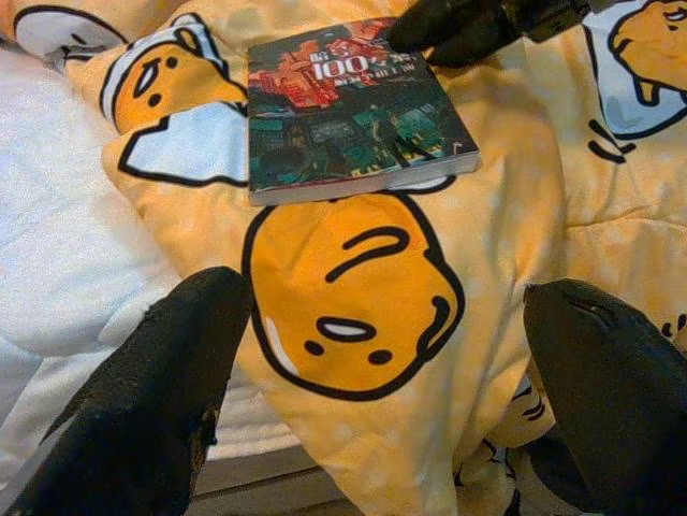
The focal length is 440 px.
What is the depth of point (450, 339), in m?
0.242
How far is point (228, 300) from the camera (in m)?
0.091
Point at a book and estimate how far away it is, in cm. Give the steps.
Pixel: (351, 117)
Opposite edges: (249, 126), (443, 92)
Size in the image = √((443 − 249)² + (126 − 92)²) = 197 px
Physical size ≈ 13.6 cm
Depth = focal length × physical size ÷ size in the image = 440 × 13.6 ÷ 197 = 30.4 cm
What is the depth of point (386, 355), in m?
0.238
